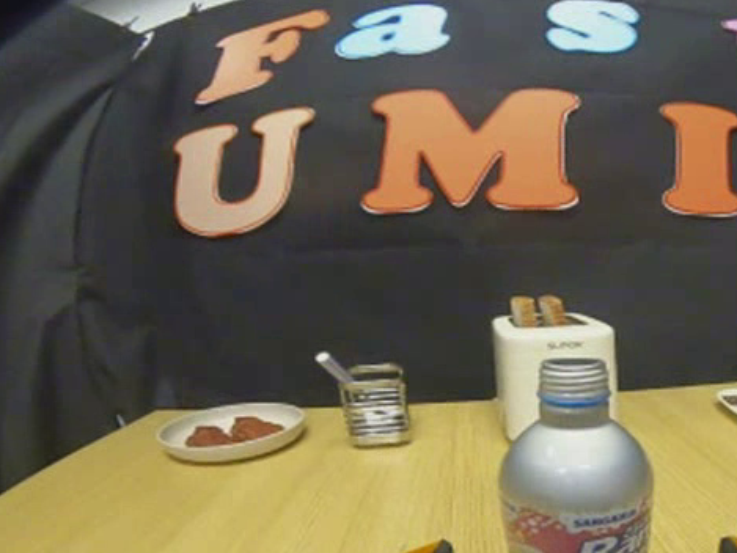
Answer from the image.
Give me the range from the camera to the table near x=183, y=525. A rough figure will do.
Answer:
38 centimetres
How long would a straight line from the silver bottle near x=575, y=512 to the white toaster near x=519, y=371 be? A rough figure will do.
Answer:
35 centimetres
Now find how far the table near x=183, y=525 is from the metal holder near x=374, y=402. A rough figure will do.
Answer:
25 centimetres
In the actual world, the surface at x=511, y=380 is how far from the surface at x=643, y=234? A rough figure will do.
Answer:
34 centimetres
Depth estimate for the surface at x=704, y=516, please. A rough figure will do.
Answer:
26 centimetres
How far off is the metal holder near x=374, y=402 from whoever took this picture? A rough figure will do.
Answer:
53 centimetres
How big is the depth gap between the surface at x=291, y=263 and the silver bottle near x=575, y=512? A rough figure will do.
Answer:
65 centimetres
